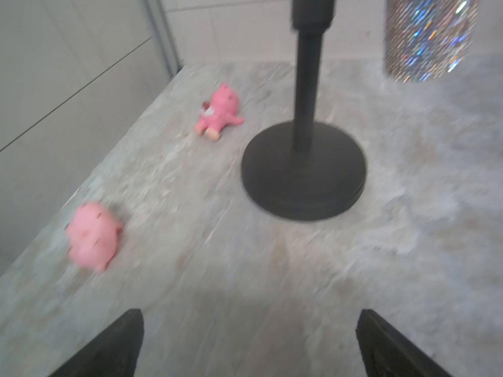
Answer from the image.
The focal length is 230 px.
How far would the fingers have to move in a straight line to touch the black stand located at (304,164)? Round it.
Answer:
about 0.13 m
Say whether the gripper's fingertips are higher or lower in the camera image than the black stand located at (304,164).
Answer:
lower
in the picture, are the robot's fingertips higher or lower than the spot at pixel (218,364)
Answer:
higher
